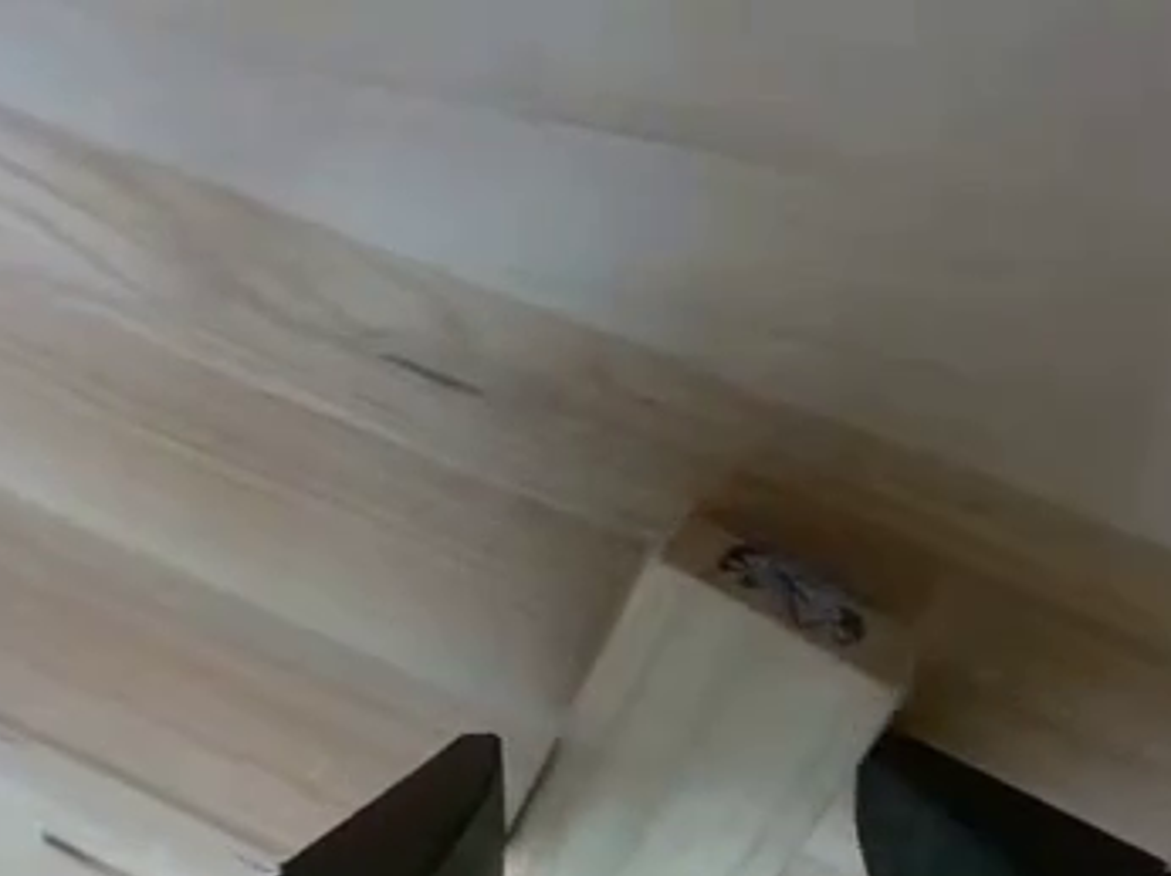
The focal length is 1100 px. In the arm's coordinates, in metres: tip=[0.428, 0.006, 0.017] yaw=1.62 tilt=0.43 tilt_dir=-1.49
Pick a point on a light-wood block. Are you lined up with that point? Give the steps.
Light-wood block: pixel (692, 840)
Spot straight below the gripper: (680, 790)
Gap right in the image ≈ 0.004 m
Gap up in the image ≈ 0.000 m
Image right, in the arm's axes = (cos(yaw), sin(yaw)) = (cos(1.62), sin(1.62)) = (-0.049, 0.999)
Image up, in the arm's axes = (-sin(yaw), cos(yaw)) = (-0.999, -0.049)
Move = gap right · image right + gap up · image up = 0.004 · (-0.049, 0.999) + 0.000 · (-0.999, -0.049) = (0.000, 0.004) m
Target = tip + move = (0.428, 0.006) + (0.000, 0.004) = (0.428, 0.010) m
Length of the move = √(0.000² + 0.004²) = 0.004 m
Lined up (within 0.02 m)? 0.004 < 0.02, so yes
